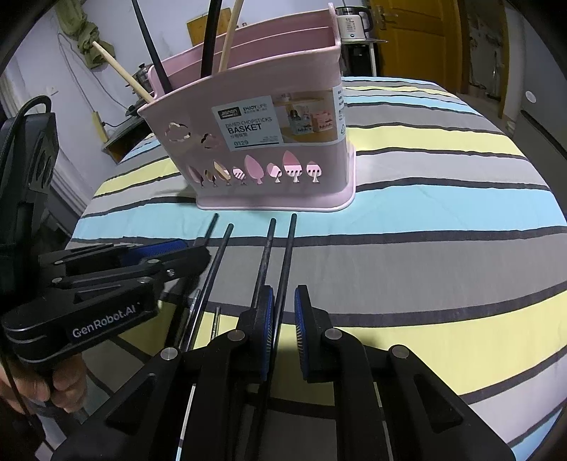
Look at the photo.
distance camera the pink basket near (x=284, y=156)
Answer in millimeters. 130mm
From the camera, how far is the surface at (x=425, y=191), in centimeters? 13.8cm
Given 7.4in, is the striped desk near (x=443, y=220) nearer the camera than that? yes
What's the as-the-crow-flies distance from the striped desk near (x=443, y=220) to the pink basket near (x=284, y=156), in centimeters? 11.7cm
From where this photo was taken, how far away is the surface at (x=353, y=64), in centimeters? 114.0cm
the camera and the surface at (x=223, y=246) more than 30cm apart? no
